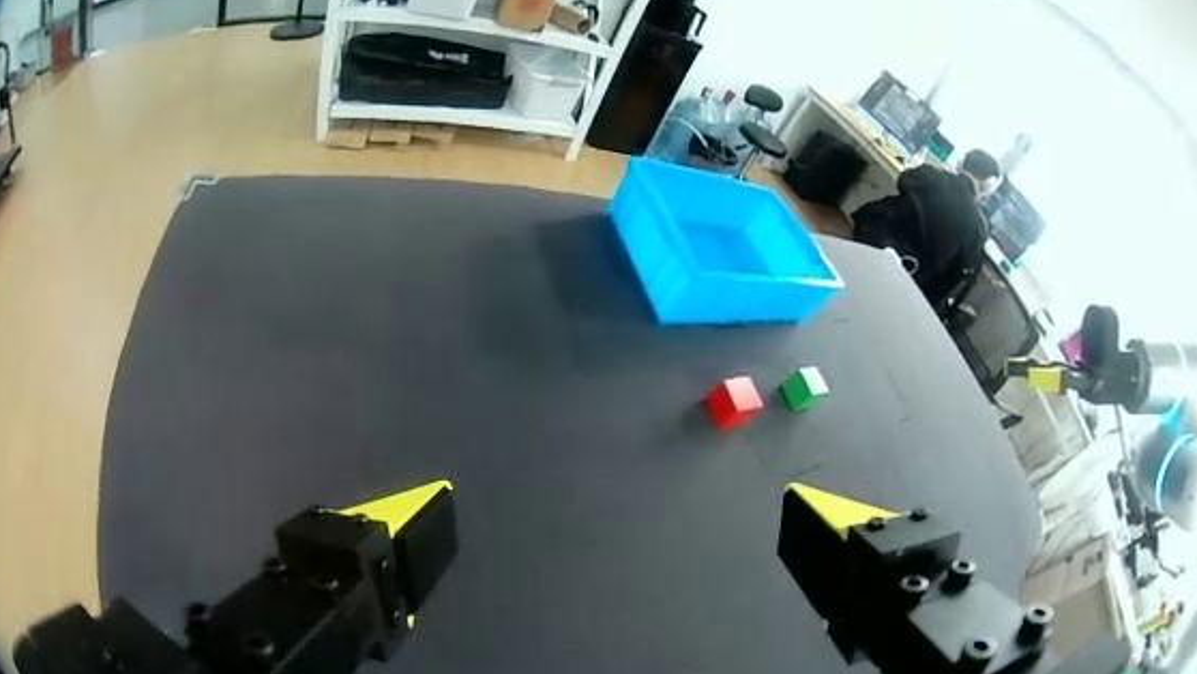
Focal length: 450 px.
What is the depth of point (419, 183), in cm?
39.6
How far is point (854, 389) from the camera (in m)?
0.470
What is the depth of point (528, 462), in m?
0.276
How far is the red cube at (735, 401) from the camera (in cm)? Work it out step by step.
Actual span ~ 4.2 cm
Endpoints: (710, 414), (756, 391)
Apparent span = sqrt((756 - 710)**2 + (414 - 391)**2) = 51 px
Depth = focal length * actual span / apparent span = 450 * 4.2 / 51 = 37.1 cm
